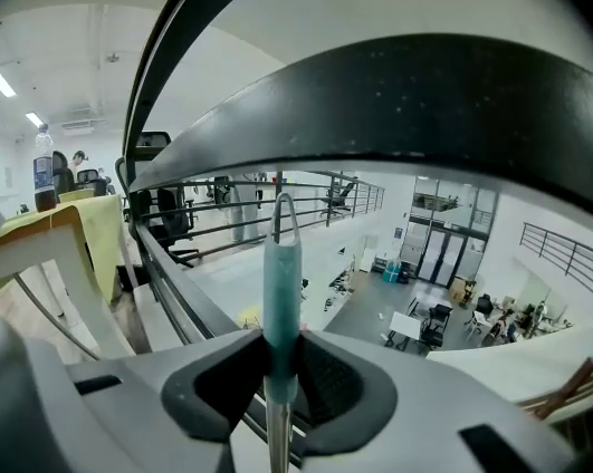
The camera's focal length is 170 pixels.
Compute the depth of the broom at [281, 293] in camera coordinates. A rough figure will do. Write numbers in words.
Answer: eighty-four millimetres
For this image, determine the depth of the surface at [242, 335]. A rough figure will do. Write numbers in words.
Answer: eighty-seven millimetres
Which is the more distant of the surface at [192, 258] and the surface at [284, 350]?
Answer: the surface at [192, 258]
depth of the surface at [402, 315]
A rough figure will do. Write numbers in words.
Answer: three thousand five hundred forty-four millimetres
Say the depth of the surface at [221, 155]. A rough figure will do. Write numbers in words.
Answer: sixty-two millimetres
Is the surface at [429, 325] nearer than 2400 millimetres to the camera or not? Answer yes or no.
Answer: no
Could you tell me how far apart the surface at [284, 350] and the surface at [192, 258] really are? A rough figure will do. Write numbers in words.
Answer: one thousand four hundred eighty-nine millimetres
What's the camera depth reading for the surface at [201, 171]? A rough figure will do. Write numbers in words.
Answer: seventy-five millimetres
